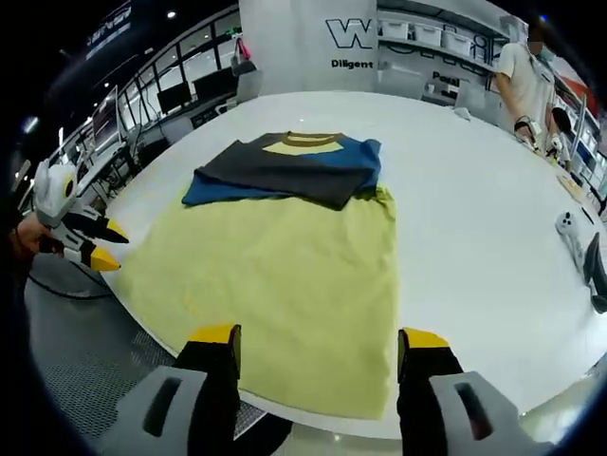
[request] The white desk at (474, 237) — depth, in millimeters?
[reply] 194 millimetres.
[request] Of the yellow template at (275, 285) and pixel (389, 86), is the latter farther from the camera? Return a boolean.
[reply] True
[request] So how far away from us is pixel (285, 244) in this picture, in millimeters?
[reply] 209 millimetres.
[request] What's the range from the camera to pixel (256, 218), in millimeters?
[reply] 238 millimetres.
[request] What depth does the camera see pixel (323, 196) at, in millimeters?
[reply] 246 millimetres.
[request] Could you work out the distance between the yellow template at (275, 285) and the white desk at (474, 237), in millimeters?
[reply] 241 millimetres.
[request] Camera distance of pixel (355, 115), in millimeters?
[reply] 509 millimetres.
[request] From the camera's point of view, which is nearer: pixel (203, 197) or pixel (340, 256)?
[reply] Pixel (340, 256).
